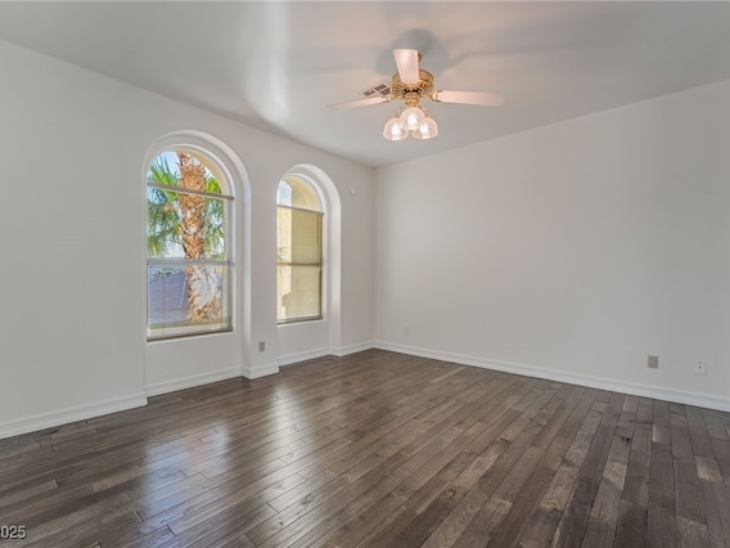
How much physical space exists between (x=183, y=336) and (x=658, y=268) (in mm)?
4672

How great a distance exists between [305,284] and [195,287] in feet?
5.13

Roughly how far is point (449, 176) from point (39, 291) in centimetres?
436

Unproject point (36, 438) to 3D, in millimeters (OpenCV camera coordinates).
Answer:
(-2326, 1160, 2566)

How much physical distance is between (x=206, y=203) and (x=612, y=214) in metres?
4.21

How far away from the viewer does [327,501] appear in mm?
1908

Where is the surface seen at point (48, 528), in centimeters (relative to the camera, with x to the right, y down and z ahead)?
(-148, 119, 170)

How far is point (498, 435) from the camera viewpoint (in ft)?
8.77

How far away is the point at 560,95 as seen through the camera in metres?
3.27

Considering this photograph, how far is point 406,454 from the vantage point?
2.39 m

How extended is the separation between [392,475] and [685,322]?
3039 mm

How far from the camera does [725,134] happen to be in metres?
3.10

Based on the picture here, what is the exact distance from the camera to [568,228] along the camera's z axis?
12.8 ft

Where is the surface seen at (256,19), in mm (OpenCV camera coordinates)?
(-687, -1601, 2289)

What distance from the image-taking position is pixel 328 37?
245 cm

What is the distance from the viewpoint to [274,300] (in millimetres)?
4331

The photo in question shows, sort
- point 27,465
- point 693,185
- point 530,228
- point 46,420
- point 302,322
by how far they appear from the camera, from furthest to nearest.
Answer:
point 302,322 > point 530,228 > point 693,185 > point 46,420 > point 27,465

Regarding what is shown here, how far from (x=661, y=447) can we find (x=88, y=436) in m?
4.03

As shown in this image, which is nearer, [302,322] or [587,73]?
[587,73]

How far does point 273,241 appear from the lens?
4308mm

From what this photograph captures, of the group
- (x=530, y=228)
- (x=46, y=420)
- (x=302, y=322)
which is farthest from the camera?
(x=302, y=322)

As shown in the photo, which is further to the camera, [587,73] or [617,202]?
[617,202]

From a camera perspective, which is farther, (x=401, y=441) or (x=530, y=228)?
(x=530, y=228)
